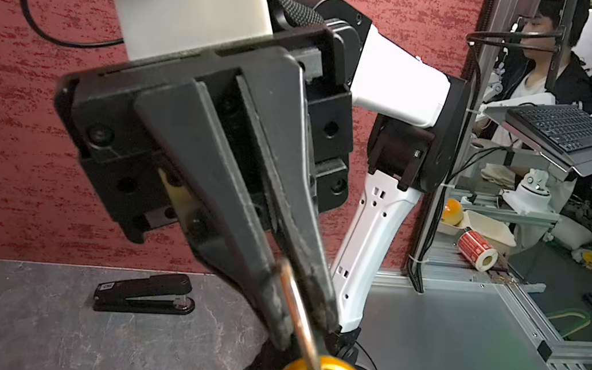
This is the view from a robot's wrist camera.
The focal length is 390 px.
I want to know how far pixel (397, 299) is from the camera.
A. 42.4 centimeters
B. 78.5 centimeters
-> B. 78.5 centimeters
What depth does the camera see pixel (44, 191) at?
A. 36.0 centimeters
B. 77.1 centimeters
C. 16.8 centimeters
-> B. 77.1 centimeters
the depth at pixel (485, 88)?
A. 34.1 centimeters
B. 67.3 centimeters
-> B. 67.3 centimeters
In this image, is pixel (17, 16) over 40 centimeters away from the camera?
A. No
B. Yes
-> B. Yes
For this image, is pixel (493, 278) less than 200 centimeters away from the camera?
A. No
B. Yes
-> B. Yes
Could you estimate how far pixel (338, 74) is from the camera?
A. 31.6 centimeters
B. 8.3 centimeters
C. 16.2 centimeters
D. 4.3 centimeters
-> C. 16.2 centimeters
